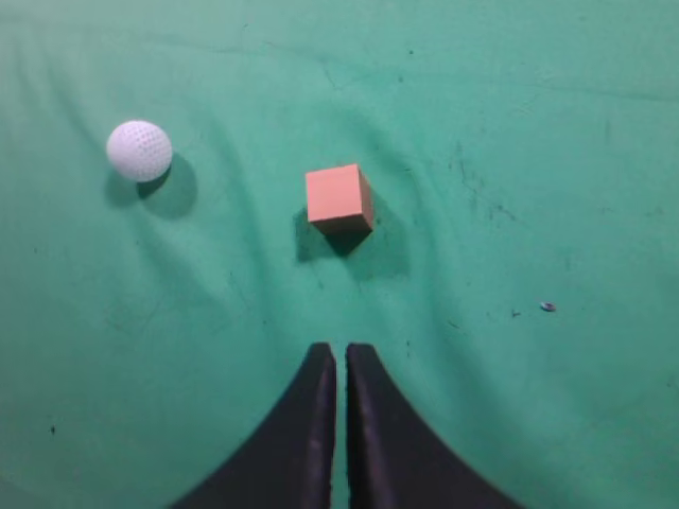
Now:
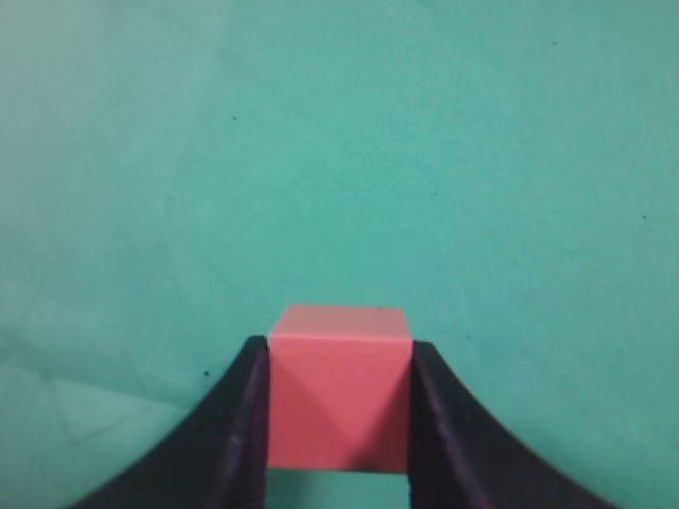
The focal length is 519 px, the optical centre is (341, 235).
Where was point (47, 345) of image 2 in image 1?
[312, 43]
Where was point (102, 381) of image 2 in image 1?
[342, 59]
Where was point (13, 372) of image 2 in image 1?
[293, 57]
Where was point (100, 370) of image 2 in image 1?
[341, 54]
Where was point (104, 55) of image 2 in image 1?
out of view
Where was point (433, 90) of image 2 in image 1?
out of view
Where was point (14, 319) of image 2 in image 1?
[295, 32]
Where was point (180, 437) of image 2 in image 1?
on the gripper
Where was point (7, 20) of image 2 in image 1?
out of view
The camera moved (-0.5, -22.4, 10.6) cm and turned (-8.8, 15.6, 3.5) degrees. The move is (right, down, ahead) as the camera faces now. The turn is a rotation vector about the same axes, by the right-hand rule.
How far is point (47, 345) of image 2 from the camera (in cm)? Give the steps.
Match in image 1: (312, 43)
Lens distortion: small
With the camera's turn undone = (312, 43) rotated by (8.8, -15.6, -3.5) degrees = (140, -62)
Shift in y = -62 - 345 = -407 px
Pixels from centre = -62 - 235 = -297 px
Depth = (focal length * move down - pixels from centre * move ahead) / shift = (519 * (-22.4) - (-297) * 10.6) / (-407) = (-11625.6 - (-3148.2)) / (-407) = -8477.4 / (-407) = 20.8 cm
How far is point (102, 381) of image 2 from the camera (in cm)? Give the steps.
Match in image 1: (342, 59)
Lens distortion: small
With the camera's turn undone = (342, 59) rotated by (8.8, -15.6, -3.5) degrees = (177, -41)
Shift in y = -41 - 381 = -422 px
Pixels from centre = -41 - 235 = -276 px
Depth = (focal length * move down - pixels from centre * move ahead) / shift = (519 * (-22.4) - (-276) * 10.6) / (-422) = (-11625.6 - (-2925.6)) / (-422) = -8700 / (-422) = 20.6 cm
